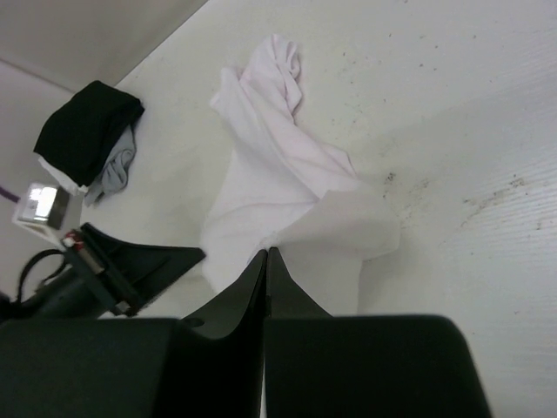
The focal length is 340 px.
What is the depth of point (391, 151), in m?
0.32
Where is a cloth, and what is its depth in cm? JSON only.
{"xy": [78, 137], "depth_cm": 65.1}
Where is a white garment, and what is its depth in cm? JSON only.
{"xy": [64, 178], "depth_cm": 68.9}
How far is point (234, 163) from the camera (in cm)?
45.9
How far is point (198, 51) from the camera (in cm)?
58.3
